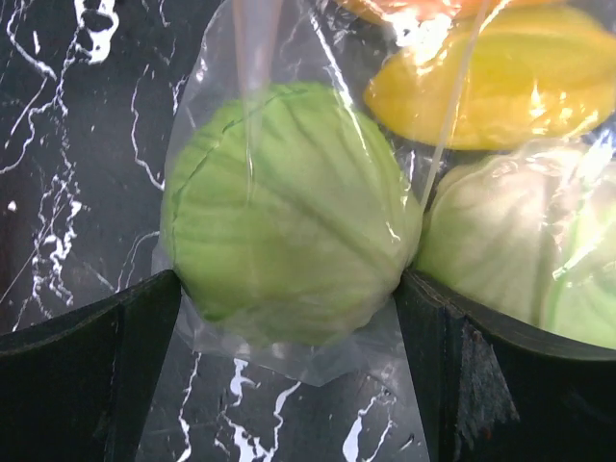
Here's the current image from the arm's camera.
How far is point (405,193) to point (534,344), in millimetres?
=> 79
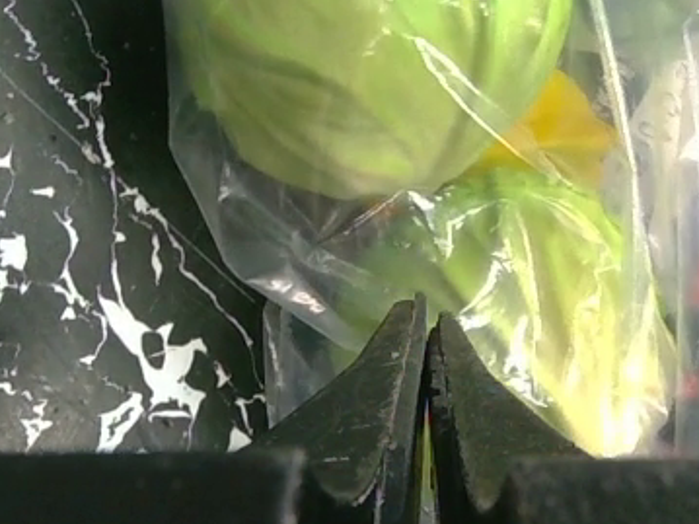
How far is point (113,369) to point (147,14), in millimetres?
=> 91
